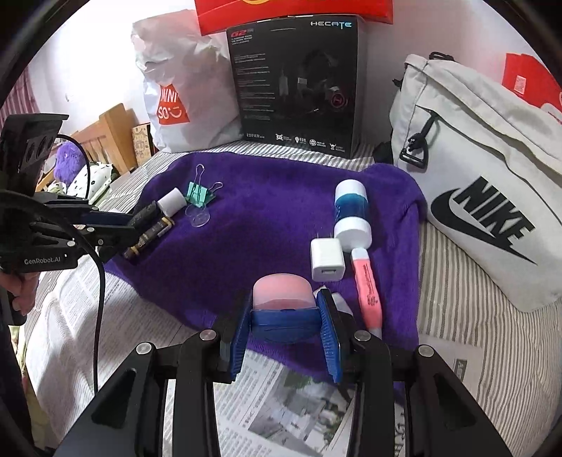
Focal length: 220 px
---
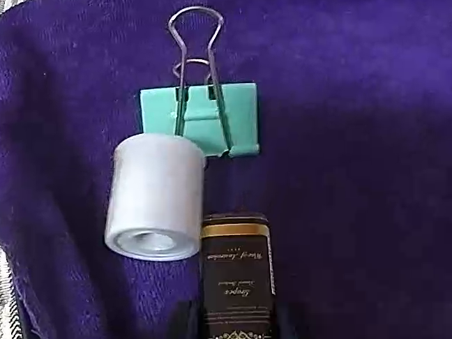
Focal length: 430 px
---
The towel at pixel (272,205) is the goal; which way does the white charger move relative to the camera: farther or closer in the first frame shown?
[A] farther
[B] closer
A

